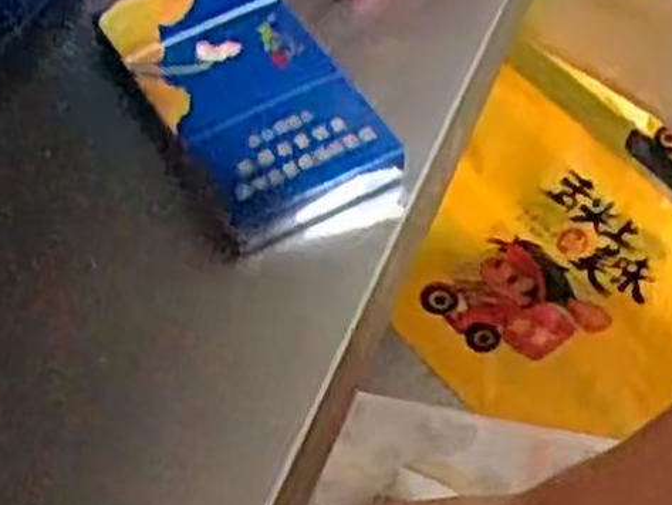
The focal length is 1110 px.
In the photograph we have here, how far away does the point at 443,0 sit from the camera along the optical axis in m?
0.379

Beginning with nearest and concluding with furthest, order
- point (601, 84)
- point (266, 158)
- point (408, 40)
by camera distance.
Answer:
point (266, 158), point (408, 40), point (601, 84)

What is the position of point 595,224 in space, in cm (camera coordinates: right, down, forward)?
(15.5, -1.7, 66.3)

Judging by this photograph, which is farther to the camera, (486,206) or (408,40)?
(486,206)

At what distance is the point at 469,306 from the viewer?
642 millimetres

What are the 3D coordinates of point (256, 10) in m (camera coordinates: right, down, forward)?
(-0.025, -0.075, 0.343)

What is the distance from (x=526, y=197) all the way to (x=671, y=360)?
13.4cm

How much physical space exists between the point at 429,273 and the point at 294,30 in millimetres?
338

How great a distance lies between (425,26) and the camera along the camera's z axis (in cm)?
37.2

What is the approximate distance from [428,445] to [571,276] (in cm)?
15.6

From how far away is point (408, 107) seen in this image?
352mm

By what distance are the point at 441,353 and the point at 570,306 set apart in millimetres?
82

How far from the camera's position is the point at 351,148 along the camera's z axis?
0.314 metres

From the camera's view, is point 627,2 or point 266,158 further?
point 627,2

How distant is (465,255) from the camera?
66.8cm

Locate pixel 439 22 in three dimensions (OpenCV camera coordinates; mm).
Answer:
(35, -78, 376)

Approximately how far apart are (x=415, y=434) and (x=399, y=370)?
2.34 inches

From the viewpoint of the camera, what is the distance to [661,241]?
650mm

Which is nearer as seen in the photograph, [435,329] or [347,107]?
[347,107]

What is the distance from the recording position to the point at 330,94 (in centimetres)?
32.5

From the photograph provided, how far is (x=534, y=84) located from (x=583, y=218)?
0.089 m

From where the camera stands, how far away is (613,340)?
0.622 metres

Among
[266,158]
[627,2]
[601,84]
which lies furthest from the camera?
[601,84]
